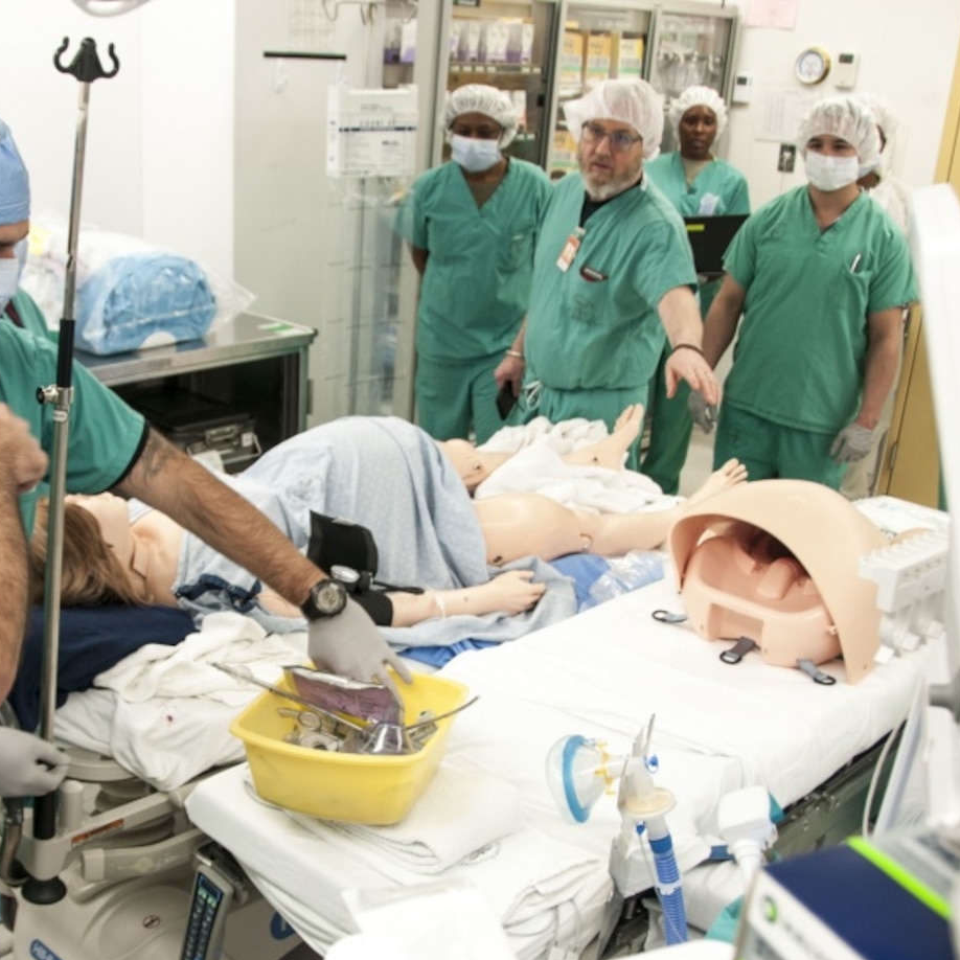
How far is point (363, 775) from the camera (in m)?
1.487
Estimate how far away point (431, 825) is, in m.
1.529
